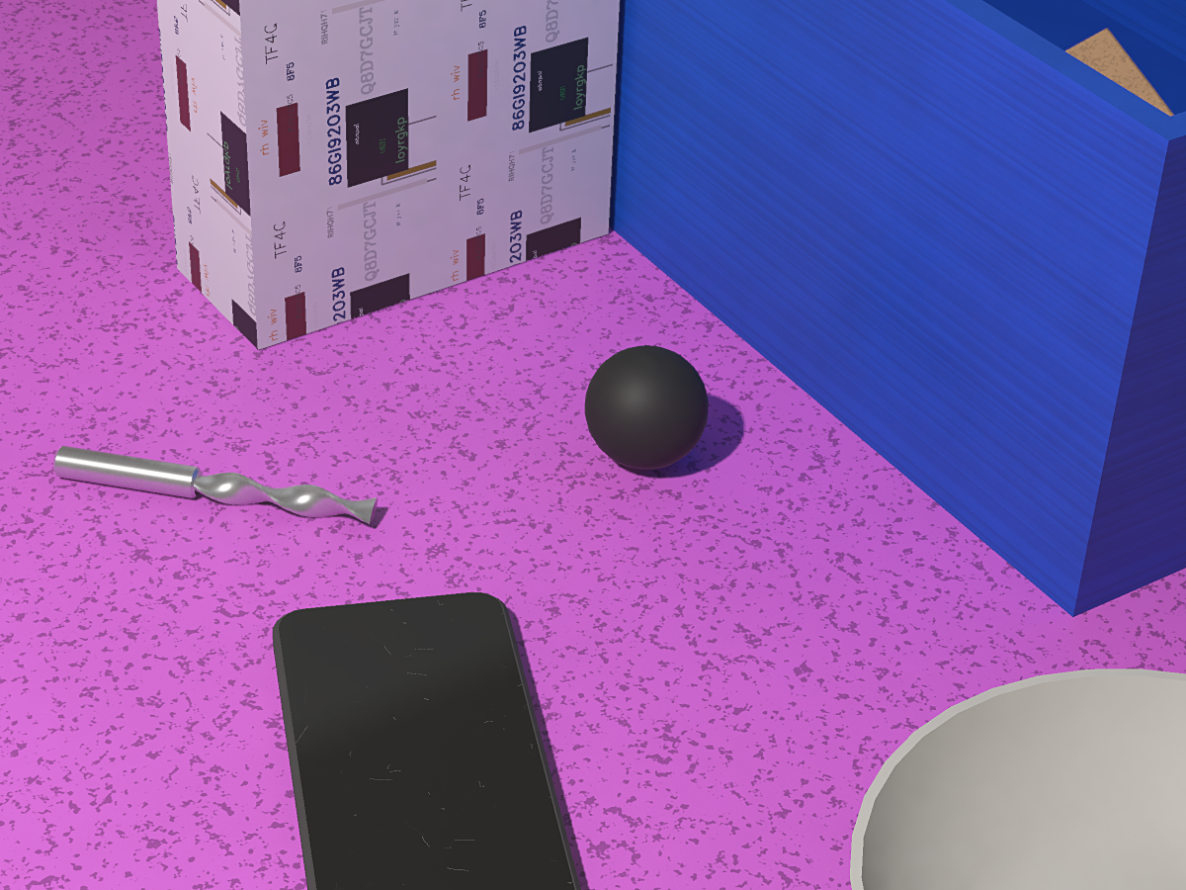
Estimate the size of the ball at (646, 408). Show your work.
Physical size ≈ 4.0 cm
Endpoints: (646, 345), (646, 469)
Apparent size = 469 − 345 = 124 px
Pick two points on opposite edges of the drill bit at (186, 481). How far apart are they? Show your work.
Physical size ≈ 10.7 cm
Endpoints: (53, 460), (374, 511)
Apparent size = √((374 − 53)² + (511 − 460)²) = 325 px
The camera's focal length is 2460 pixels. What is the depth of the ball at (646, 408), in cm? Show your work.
Depth = focal length × physical size / apparent size = 2460 × 4.0 / 124 = 79.4 cm
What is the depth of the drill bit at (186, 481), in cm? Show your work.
Depth = focal length × physical size / apparent size = 2460 × 10.7 / 325 = 81.0 cm
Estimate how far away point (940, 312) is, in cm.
78.1
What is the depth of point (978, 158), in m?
0.741
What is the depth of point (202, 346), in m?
0.871
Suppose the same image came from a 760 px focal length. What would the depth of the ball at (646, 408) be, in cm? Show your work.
Depth = focal length × physical size / apparent size = 760 × 4.0 / 124 = 24.5 cm
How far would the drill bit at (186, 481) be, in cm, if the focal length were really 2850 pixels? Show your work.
Depth = focal length × physical size / apparent size = 2850 × 10.7 / 325 = 93.8 cm
